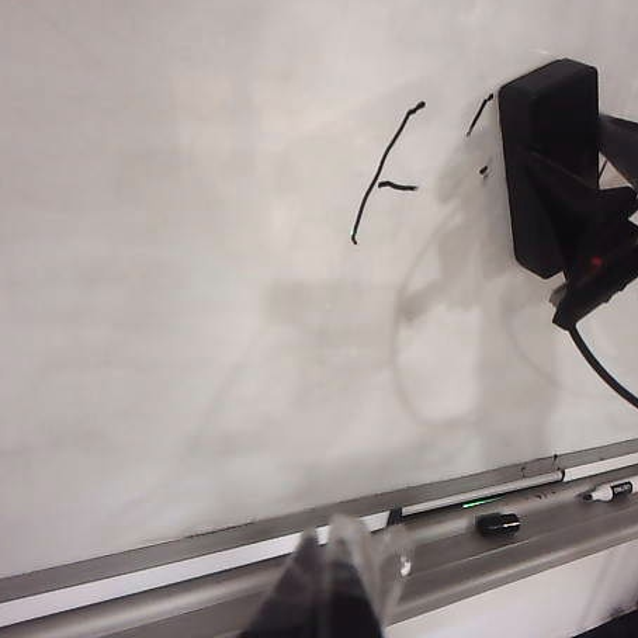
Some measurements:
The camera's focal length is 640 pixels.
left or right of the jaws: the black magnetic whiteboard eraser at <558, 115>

Right

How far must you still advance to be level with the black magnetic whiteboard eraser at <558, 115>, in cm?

28.8 cm

